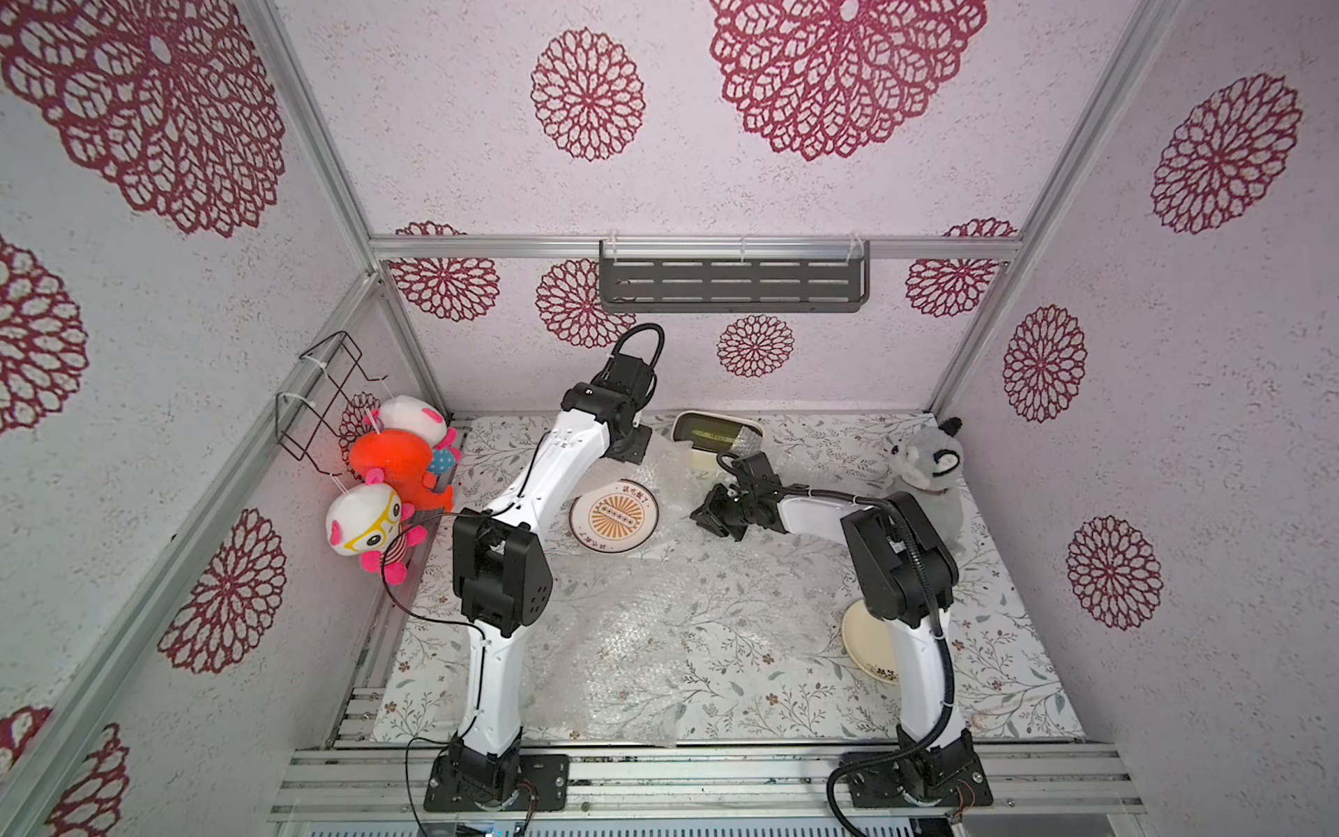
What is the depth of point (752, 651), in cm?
88.1
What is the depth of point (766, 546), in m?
1.014
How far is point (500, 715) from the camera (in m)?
0.630
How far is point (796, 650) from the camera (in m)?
0.882
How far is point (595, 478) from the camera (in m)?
1.117
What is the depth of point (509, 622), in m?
0.562
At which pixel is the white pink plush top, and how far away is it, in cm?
(404, 412), 95.9 cm
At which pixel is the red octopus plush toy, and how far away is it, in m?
(379, 449), 0.908 m
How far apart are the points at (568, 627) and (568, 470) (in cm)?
41.9
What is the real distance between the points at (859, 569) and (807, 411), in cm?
69.4
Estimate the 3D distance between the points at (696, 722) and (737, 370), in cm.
74.3
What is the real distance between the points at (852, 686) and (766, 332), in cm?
71.2
